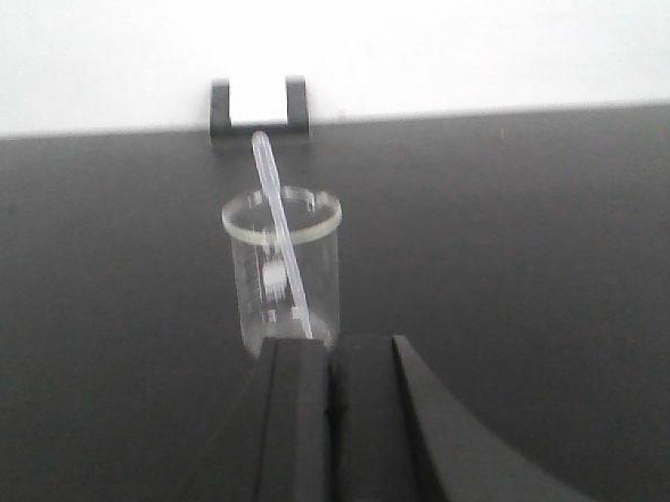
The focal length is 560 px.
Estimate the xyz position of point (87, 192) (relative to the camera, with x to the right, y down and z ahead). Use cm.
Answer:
(-29.5, -6.9, 66.9)

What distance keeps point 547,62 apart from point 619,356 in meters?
0.678

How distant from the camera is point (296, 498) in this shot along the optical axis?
2.80 inches

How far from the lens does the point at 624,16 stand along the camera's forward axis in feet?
2.908

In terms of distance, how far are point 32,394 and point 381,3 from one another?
72.5 centimetres

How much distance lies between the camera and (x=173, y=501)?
0.225 ft

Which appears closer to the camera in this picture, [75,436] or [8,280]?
[75,436]

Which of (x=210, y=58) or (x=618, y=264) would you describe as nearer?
(x=618, y=264)

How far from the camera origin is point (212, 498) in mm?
69

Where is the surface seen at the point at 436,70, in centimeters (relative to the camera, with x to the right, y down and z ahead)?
(16.5, -29.3, 90.1)

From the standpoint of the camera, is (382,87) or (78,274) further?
(382,87)

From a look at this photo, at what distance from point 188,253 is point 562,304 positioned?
0.321 meters

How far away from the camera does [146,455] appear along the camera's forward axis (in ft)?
1.022

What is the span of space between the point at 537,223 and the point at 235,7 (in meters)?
0.561

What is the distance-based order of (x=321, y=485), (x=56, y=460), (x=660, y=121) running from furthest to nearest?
(x=660, y=121) → (x=56, y=460) → (x=321, y=485)

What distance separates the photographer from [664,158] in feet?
2.293

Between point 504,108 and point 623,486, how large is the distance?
75.3 centimetres

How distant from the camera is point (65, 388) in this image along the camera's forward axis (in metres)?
0.362

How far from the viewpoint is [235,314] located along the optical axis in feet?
1.398

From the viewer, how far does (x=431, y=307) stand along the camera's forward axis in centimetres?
42.5

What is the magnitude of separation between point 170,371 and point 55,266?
207 millimetres

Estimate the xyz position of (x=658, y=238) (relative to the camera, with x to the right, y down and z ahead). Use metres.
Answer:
(0.292, -0.012, 0.514)

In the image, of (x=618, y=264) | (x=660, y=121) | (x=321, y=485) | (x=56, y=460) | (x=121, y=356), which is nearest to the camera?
(x=321, y=485)
